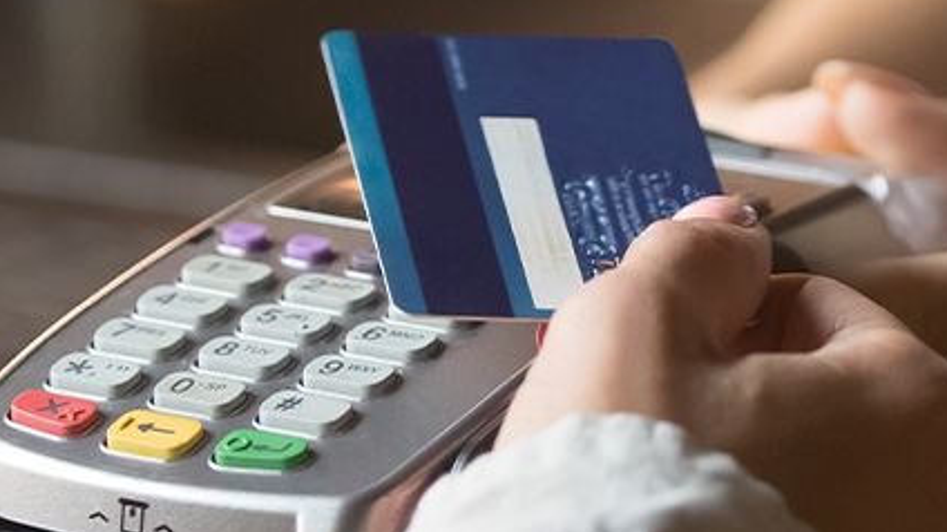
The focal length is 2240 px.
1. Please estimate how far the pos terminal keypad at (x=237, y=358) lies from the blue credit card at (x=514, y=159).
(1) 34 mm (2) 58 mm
2
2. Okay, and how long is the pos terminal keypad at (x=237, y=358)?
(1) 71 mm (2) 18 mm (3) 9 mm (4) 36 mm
1
